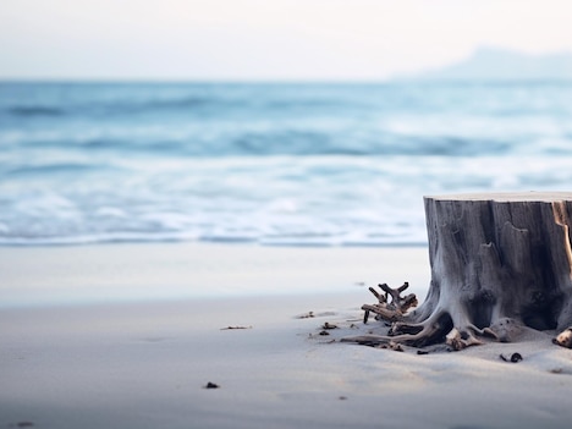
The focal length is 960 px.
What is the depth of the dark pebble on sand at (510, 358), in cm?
435.9
